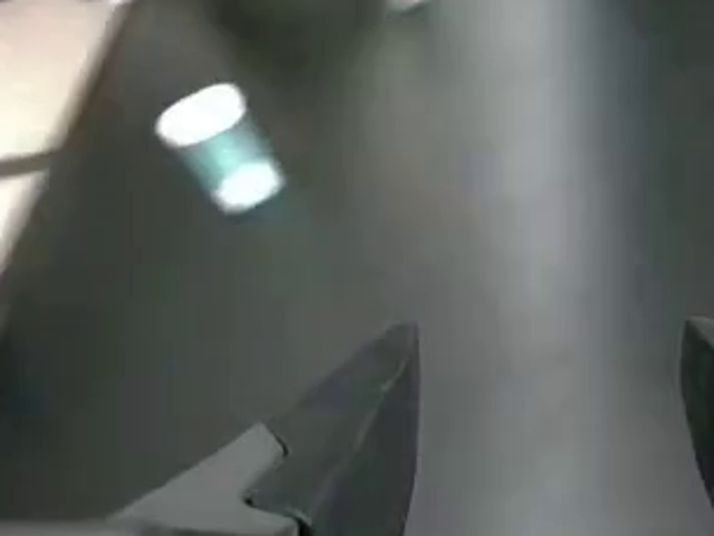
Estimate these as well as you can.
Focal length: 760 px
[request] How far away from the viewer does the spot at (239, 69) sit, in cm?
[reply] 49.8 cm
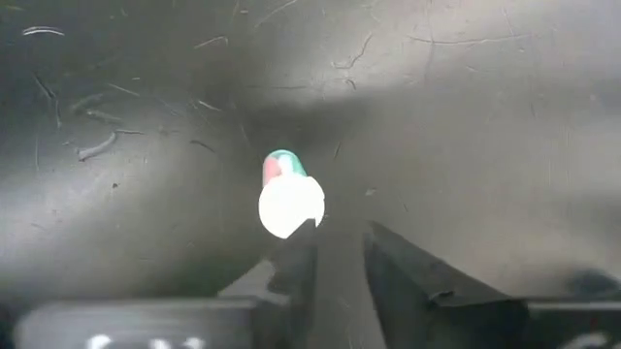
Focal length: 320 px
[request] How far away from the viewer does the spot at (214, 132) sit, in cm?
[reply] 17.6 cm
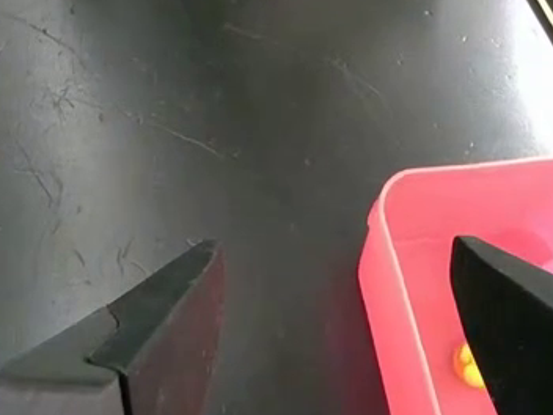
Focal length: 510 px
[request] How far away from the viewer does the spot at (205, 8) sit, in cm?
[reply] 31.3 cm
